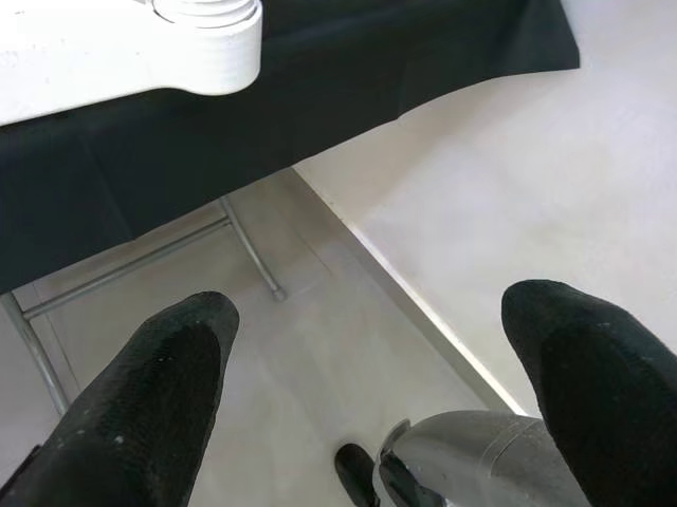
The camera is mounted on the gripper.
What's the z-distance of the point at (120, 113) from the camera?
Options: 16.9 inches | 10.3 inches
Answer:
10.3 inches
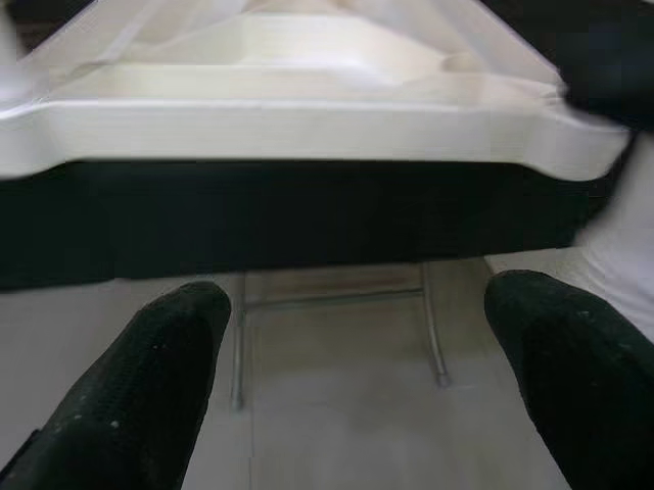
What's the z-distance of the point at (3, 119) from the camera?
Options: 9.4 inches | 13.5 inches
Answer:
9.4 inches
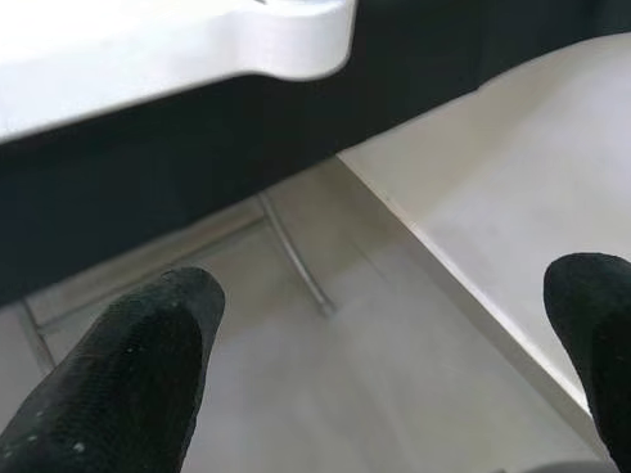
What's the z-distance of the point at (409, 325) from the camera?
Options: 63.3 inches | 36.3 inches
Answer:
36.3 inches
